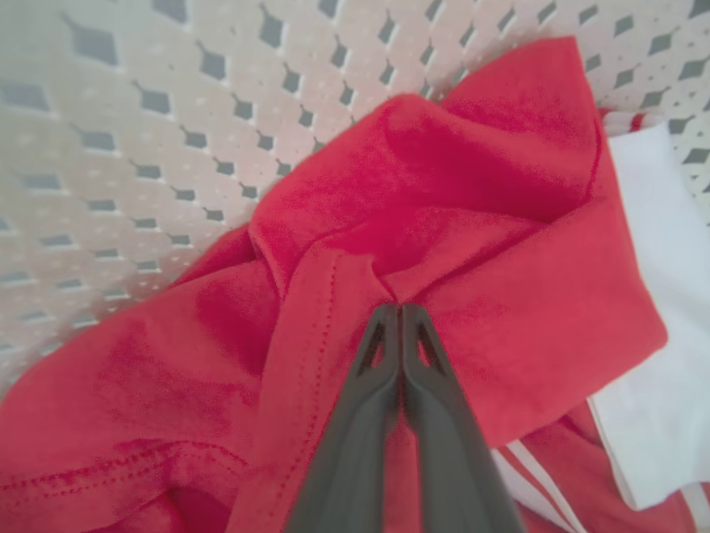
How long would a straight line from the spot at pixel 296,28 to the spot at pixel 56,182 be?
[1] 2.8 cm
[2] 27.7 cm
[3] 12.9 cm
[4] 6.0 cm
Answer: 4
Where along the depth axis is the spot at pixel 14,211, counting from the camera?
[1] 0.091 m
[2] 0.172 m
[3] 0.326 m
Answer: 1
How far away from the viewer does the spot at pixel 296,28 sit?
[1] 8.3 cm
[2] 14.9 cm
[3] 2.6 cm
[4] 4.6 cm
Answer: 1
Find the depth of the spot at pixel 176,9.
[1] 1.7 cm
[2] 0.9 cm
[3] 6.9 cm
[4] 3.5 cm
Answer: 3
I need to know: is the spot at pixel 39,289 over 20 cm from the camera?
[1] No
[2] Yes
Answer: 1
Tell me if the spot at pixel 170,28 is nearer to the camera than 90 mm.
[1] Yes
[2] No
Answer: 1
